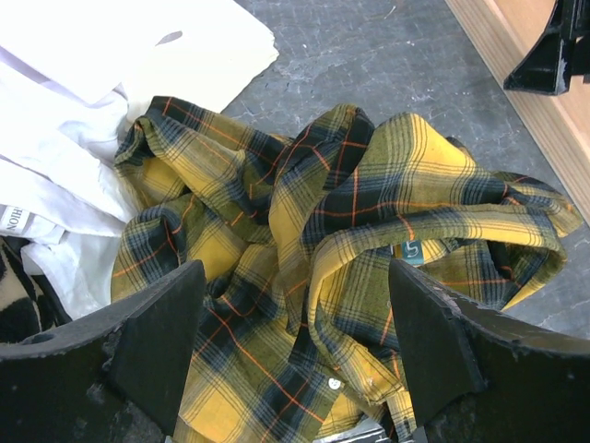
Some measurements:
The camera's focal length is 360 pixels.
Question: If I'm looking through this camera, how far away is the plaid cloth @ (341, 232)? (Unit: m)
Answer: 0.237

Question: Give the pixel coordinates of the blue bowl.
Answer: Blue bowl not visible.

